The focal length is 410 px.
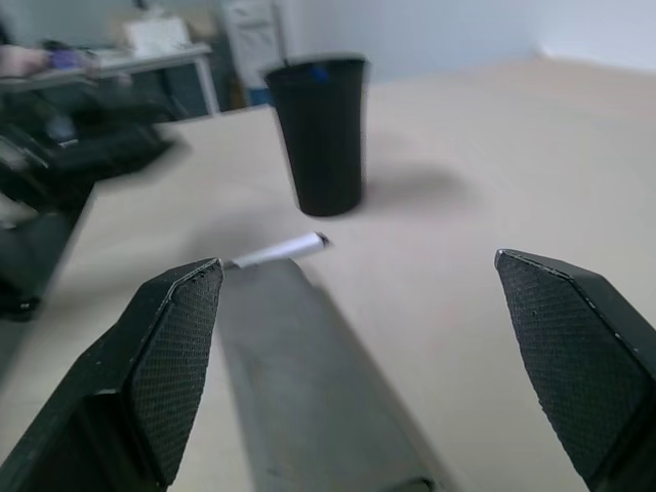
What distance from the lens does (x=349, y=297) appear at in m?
0.268

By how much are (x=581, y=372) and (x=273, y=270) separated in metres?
0.199

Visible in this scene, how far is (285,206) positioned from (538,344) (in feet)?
1.059

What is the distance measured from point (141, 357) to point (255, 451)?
0.115 m

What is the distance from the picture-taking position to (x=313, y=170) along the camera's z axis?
0.338 metres

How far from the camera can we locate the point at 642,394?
0.058 m

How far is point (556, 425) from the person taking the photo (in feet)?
0.251

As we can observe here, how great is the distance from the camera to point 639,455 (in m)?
0.060

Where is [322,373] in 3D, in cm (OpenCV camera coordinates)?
(0.1, 6.0, 18.3)

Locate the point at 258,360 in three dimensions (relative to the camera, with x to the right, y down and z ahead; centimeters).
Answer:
(-2.9, 5.7, 19.2)

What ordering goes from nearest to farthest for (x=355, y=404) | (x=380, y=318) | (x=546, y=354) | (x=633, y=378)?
(x=633, y=378) → (x=546, y=354) → (x=355, y=404) → (x=380, y=318)

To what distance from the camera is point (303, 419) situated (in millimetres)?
164

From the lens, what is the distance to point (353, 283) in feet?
0.917

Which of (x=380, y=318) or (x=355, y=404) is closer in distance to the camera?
(x=355, y=404)

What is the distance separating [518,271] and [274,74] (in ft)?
1.003

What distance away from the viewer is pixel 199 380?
0.083 m

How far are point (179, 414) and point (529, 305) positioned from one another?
0.239 feet

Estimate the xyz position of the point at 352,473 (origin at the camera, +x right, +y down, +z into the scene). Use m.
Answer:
(0.011, 0.083, 0.144)

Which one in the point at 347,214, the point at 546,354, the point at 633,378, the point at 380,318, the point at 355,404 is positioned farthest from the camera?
the point at 347,214

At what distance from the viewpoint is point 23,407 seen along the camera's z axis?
0.748ft

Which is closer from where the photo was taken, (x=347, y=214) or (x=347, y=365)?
(x=347, y=365)

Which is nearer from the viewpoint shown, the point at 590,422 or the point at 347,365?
the point at 590,422

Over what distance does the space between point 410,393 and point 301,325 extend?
0.063 m
